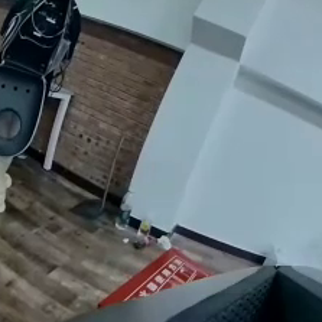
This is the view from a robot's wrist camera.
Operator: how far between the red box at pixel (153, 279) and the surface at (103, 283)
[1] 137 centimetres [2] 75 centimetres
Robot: [2]
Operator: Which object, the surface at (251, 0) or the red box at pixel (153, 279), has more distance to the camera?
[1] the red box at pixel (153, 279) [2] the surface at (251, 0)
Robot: [2]
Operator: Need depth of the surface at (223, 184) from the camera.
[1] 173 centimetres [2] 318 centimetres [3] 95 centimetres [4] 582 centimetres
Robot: [1]
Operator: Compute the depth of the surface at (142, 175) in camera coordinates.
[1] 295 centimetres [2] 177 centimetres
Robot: [2]
